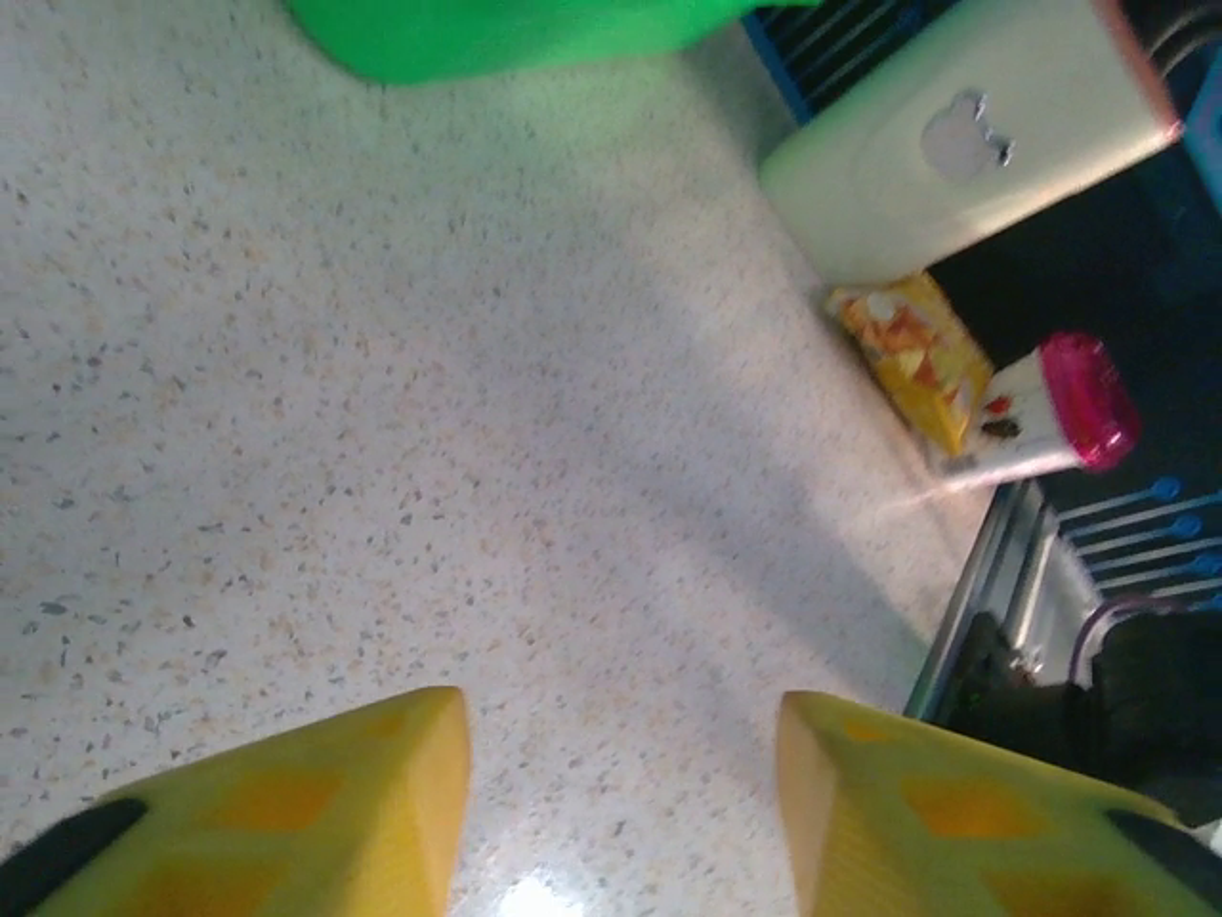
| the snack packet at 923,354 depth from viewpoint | 48.1cm |
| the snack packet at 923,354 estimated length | 10.6cm |
